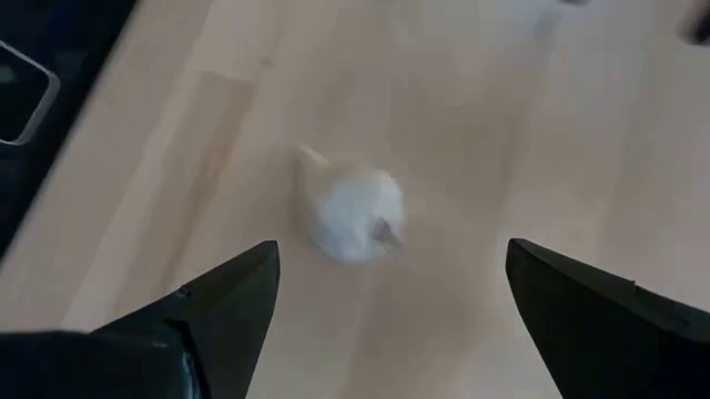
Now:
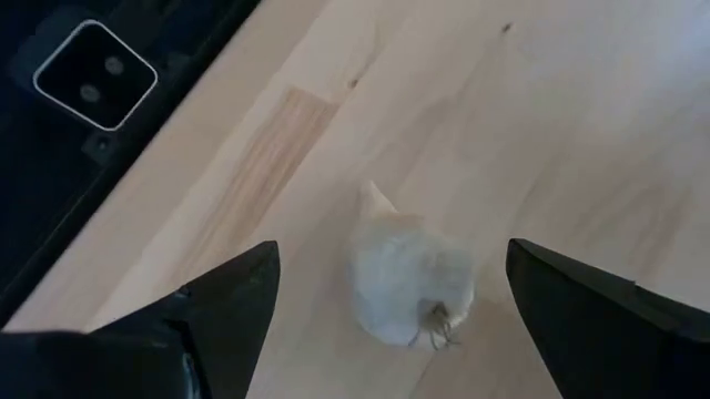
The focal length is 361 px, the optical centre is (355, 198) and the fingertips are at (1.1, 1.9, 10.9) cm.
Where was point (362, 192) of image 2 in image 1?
[299, 157]
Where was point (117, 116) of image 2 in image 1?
[18, 127]
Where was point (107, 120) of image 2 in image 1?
[8, 132]
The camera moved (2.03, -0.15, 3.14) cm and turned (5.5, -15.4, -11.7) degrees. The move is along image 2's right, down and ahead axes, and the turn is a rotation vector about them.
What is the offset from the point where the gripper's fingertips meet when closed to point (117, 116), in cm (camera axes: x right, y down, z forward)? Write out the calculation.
Match in image 1: (18, 127)
Lens distortion: small
Corrected for the turn = (18, 127) rotated by (-5.5, 15.4, 11.7) degrees = (183, 126)
Disparity in x = 183 - 117 = 66 px
Pixels from centre = 183 - 355 = -172 px
Depth = (focal length * move right - pixels from centre * move ahead) / disparity = (361 * 2.03 - (-172) * 3.14) / 66 = (732.83 - (-540.08)) / 66 = 1272.91 / 66 = 19.3 cm
Right of the camera = (x - centre x) * depth / focal length = (117 - 355) * 19.3 / 361 = -12.7 cm
Down from the camera = (y - centre y) * depth / focal length = (116 - 198) * 19.3 / 361 = -4.4 cm
Offset = (right, down, depth) - fingertips = (-12.7, -4.4, 19.3) - (1.1, 1.9, 10.9) = (-13.8, -6.3, 8.4) cm
Would closing now pinch that exact spot? no
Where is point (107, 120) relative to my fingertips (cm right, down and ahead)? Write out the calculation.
Match in image 1: (8, 132)
Lens distortion: small
Corrected for the turn = (8, 132) rotated by (-5.5, 15.4, 11.7) degrees = (175, 129)
Disparity in x = 175 - 107 = 68 px
Pixels from centre = 175 - 355 = -180 px
Depth = (focal length * move right - pixels from centre * move ahead) / disparity = (361 * 2.03 - (-180) * 3.14) / 68 = (732.83 - (-565.2)) / 68 = 1298.03 / 68 = 19.1 cm
Right of the camera ~ -13.3 cm
Down from the camera ~ -4.2 cm
Offset = (right, down, depth) - fingertips = (-13.3, -4.2, 19.1) - (1.1, 1.9, 10.9) = (-14.4, -6.1, 8.2) cm
Would closing now pinch that exact spot? no
